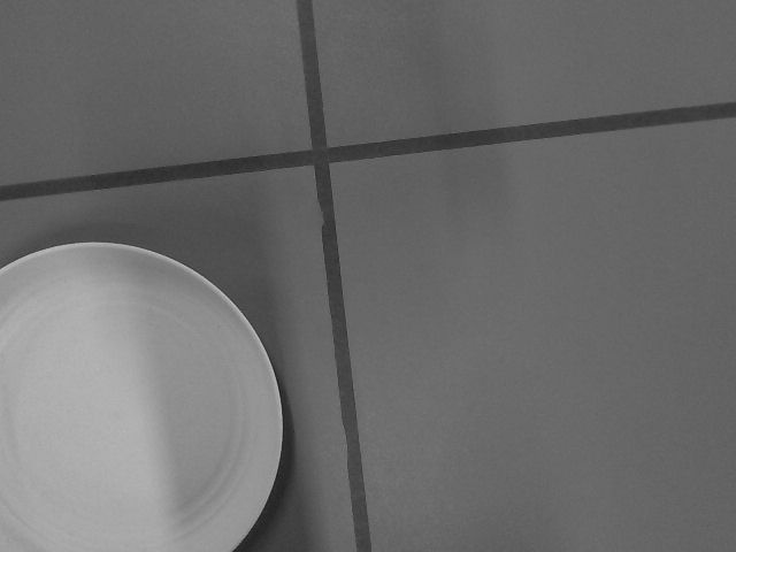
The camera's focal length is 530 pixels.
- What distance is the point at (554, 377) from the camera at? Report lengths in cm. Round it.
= 36
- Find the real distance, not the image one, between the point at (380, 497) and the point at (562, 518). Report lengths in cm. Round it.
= 13
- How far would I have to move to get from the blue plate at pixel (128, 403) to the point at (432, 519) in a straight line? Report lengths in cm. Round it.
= 22
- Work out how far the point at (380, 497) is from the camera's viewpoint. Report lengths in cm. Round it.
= 36
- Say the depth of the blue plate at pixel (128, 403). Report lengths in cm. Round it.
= 36
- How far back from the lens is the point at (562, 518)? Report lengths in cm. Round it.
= 36
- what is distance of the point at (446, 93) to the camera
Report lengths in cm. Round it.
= 35
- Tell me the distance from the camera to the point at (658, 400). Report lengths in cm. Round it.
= 36
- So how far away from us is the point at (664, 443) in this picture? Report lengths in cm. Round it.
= 36
